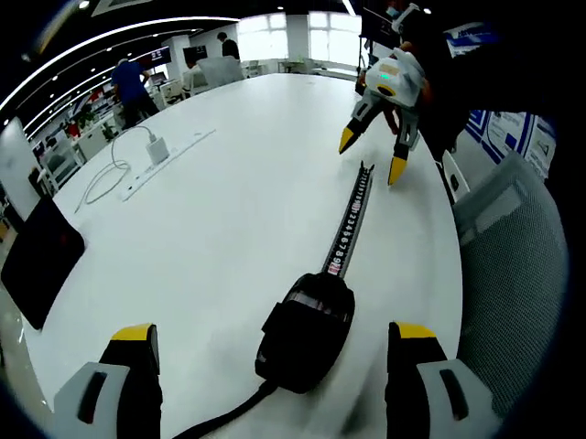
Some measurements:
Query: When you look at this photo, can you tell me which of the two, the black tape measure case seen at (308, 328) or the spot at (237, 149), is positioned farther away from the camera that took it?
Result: My answer is the spot at (237, 149).
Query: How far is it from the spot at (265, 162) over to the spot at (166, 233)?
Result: 20.8 centimeters
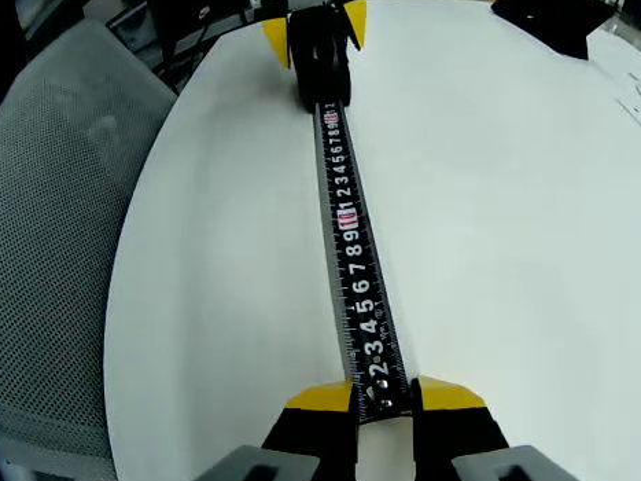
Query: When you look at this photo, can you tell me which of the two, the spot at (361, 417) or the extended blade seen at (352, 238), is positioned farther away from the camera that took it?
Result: My answer is the extended blade seen at (352, 238).
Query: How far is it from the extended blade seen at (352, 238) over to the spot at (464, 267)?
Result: 6.3 centimeters
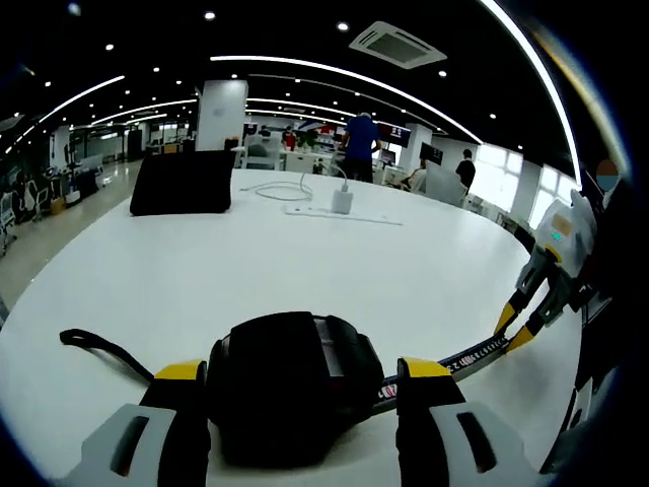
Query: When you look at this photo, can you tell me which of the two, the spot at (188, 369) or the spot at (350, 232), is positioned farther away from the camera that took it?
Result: My answer is the spot at (350, 232).
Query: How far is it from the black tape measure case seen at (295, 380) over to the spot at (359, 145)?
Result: 291.5 centimeters
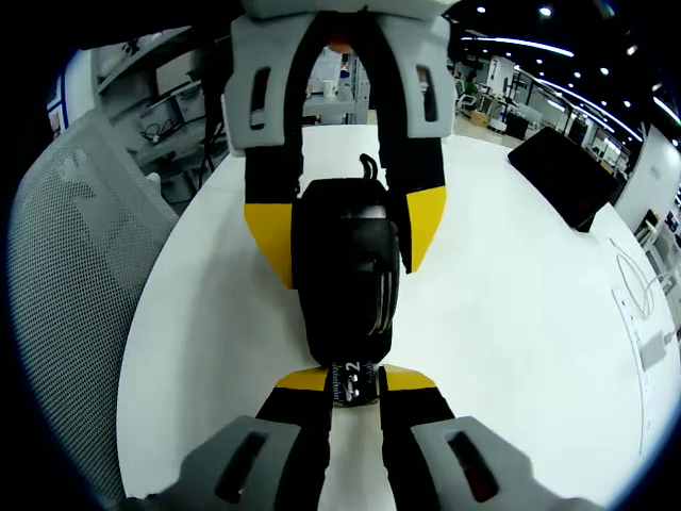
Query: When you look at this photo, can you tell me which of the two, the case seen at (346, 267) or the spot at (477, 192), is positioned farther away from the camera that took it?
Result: My answer is the spot at (477, 192).
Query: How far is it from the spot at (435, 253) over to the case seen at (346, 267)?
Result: 12.6 centimeters
